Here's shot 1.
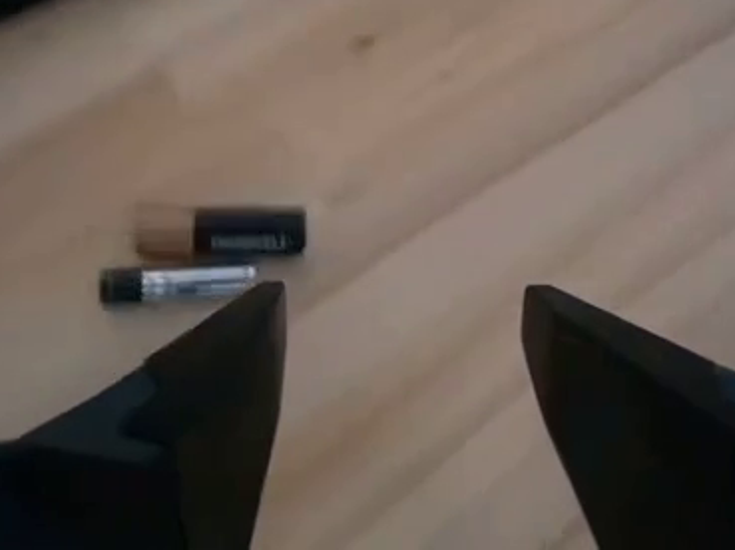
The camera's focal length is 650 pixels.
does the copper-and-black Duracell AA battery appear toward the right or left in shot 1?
left
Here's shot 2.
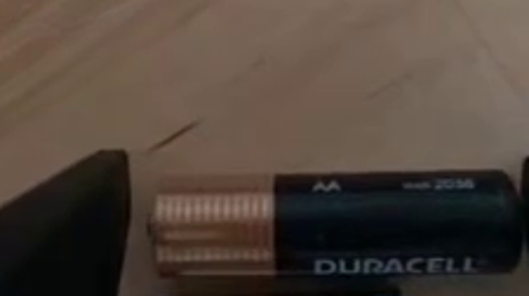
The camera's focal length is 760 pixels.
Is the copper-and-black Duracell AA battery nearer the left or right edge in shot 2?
right
